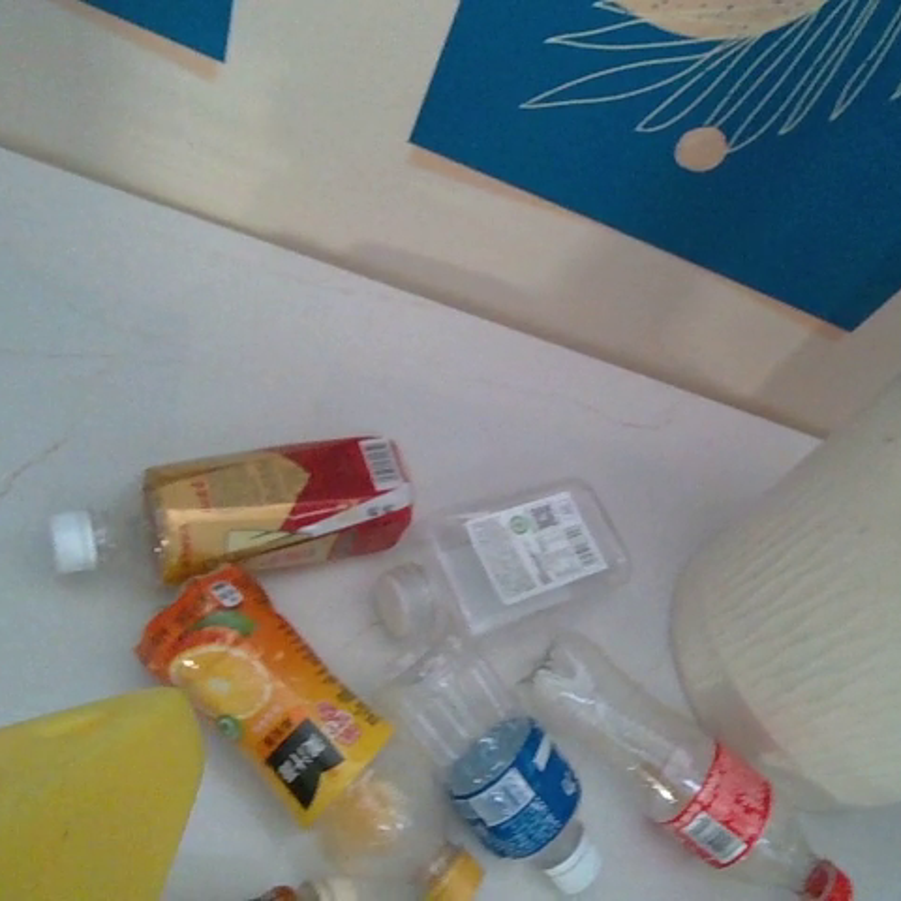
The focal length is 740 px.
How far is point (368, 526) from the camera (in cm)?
43.0
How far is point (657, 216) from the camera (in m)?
0.57
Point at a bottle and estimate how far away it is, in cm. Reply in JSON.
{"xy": [701, 793], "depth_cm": 42.6}
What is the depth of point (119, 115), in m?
0.50
